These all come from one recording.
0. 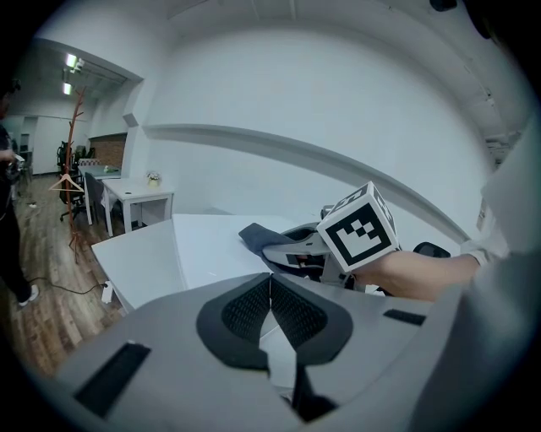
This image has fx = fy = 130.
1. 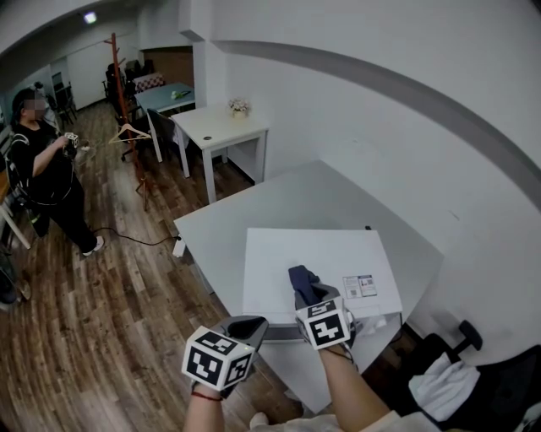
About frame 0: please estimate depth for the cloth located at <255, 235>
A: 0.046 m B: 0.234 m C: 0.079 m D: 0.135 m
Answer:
B
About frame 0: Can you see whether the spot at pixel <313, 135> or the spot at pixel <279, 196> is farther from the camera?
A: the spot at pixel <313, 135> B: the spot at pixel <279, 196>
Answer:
B
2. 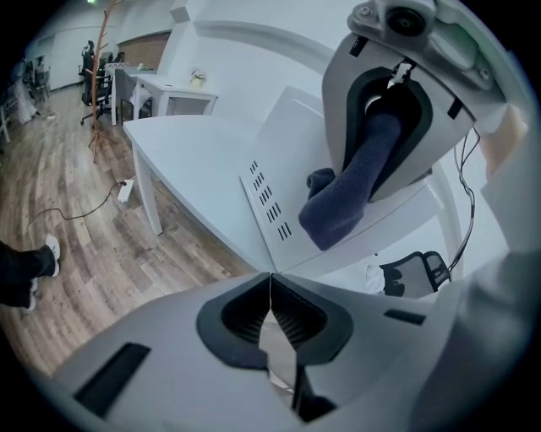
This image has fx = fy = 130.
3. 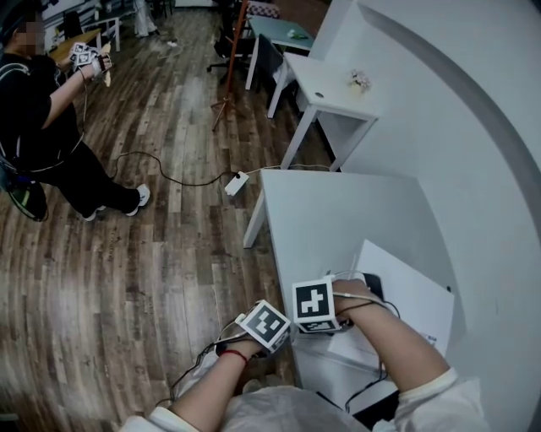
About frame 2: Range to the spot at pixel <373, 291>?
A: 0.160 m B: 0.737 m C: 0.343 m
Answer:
B
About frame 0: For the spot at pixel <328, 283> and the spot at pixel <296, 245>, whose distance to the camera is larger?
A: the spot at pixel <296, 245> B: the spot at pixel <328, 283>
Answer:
A
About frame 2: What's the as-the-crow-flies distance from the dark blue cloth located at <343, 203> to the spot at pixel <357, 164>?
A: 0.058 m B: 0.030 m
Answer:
B
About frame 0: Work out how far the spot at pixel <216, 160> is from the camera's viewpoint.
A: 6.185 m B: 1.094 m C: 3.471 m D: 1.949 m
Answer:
B
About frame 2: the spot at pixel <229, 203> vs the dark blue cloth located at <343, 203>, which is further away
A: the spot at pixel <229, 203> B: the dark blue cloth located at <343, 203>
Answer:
A
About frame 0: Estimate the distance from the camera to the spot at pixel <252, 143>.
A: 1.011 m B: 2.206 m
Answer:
A
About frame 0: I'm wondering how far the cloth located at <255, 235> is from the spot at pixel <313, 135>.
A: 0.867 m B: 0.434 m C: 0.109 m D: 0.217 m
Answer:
A
